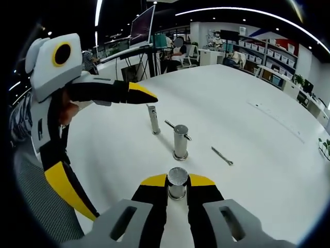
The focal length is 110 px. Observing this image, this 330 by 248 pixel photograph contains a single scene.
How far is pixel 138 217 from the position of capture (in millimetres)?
44

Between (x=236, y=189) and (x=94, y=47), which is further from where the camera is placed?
(x=94, y=47)

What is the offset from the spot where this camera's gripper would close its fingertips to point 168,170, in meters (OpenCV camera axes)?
(-0.009, 0.011, 0.044)

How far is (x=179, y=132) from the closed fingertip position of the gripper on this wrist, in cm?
5.7

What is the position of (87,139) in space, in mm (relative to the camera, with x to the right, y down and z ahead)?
(-222, 34, 226)

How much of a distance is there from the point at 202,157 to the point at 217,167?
0.034 m

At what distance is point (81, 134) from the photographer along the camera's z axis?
24.0 cm

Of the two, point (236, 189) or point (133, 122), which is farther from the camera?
point (133, 122)

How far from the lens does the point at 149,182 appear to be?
3.49 inches

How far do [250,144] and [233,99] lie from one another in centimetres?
20.4

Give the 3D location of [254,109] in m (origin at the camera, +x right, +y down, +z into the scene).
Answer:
(0.283, -0.057, 0.291)

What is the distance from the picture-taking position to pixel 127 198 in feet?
0.433

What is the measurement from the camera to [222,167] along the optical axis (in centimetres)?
16.6

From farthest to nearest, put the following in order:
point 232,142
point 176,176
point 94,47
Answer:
1. point 94,47
2. point 232,142
3. point 176,176

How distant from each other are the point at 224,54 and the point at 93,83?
404.1cm

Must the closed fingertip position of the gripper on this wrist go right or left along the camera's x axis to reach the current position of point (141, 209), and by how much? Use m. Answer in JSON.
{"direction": "left", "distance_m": 0.022}

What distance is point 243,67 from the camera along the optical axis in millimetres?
2918

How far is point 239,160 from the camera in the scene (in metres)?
0.171

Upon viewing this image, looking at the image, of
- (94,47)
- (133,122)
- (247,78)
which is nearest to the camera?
(133,122)

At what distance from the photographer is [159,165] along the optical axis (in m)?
0.178

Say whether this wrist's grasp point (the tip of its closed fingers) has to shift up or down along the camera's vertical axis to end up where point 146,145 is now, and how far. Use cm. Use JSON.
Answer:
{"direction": "up", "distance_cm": 2.4}

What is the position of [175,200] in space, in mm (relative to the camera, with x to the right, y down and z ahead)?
(5, 107, 133)

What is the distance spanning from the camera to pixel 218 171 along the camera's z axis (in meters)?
0.162

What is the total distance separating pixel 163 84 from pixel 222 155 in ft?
1.198

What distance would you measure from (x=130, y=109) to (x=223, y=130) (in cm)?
26.2

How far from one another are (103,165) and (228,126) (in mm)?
291

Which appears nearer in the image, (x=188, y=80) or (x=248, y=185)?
(x=248, y=185)
